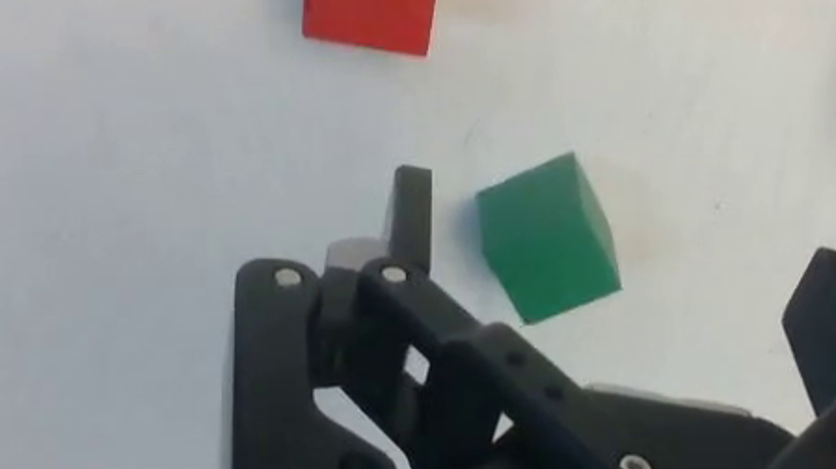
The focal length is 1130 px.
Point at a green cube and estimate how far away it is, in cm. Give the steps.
Pixel: (542, 224)
Edges: (518, 174), (575, 306)
Size in pixels = sqrt((575 - 518)**2 + (306 - 174)**2) = 144 px
True size ~ 6.8 cm
Depth = focal length * true size / size in pixels = 1130 * 6.8 / 144 = 53.4 cm
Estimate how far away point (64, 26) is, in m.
0.486
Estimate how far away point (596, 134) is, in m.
0.523
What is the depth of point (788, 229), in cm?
56.0
